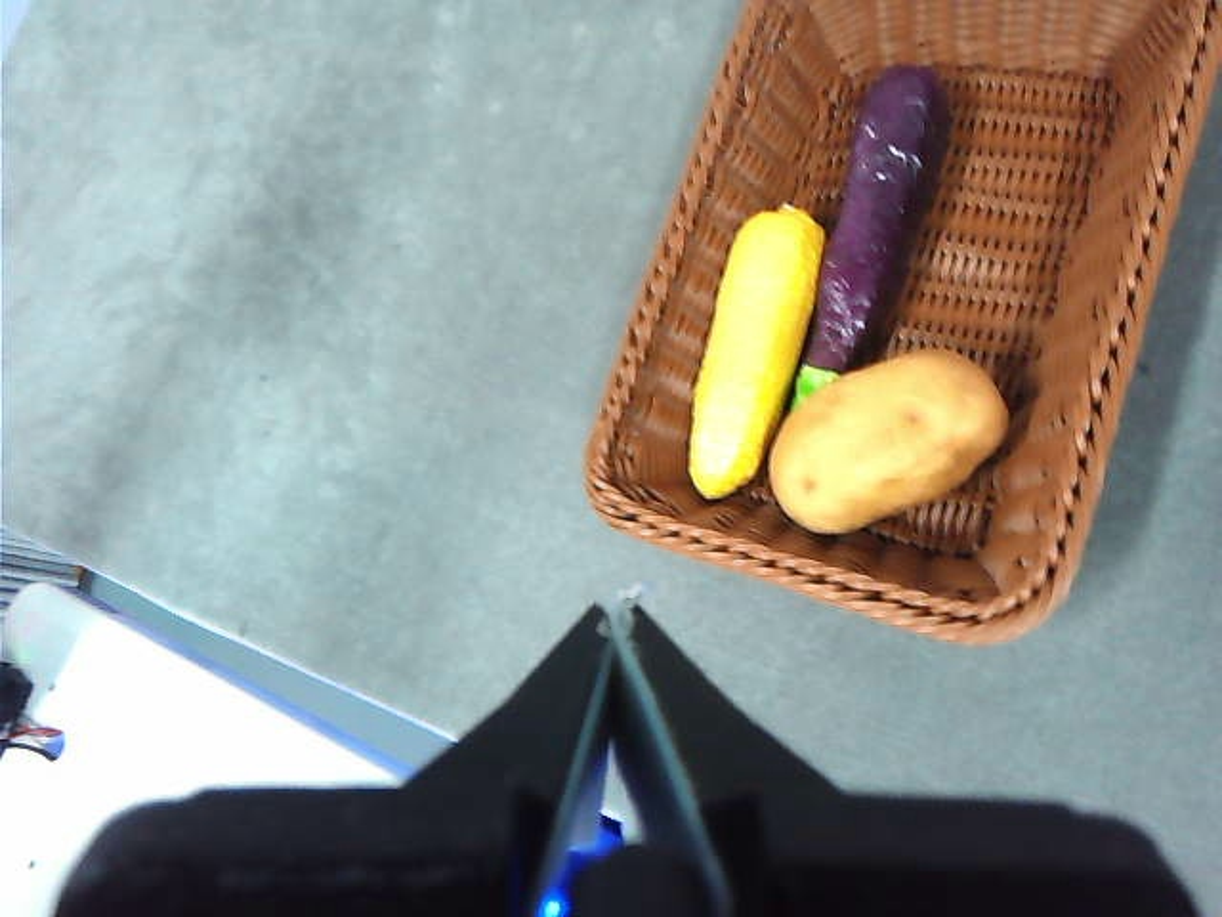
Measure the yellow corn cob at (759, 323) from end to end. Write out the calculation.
True size ≈ 13.1 cm
Opposite edges: (718, 496), (788, 206)
Size in the image = sqrt((788 - 718)^2 + (496 - 206)^2) = 298 px
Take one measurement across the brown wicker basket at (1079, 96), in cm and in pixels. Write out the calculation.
True size ≈ 19.4 cm
Opposite edges: (674, 203), (1140, 337)
Size in the image = sqrt((1140 - 674)^2 + (337 - 203)^2) = 485 px
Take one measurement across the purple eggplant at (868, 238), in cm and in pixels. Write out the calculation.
True size ≈ 3.4 cm
Opposite edges: (834, 230), (910, 248)
Size in the image = sqrt((910 - 834)^2 + (248 - 230)^2) = 78 px
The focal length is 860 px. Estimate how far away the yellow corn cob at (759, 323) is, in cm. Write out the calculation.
Depth = focal length * true size / size in the image = 860 * 13.1 / 298 = 37.8 cm
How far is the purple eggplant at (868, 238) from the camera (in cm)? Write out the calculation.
Depth = focal length * true size / size in the image = 860 * 3.4 / 78 = 37.5 cm
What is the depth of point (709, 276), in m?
0.398
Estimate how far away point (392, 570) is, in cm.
47.1
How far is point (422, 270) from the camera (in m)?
0.519
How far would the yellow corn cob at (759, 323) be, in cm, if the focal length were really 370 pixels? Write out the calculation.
Depth = focal length * true size / size in the image = 370 * 13.1 / 298 = 16.3 cm
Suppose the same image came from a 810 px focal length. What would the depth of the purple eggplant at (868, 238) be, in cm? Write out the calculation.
Depth = focal length * true size / size in the image = 810 * 3.4 / 78 = 35.3 cm
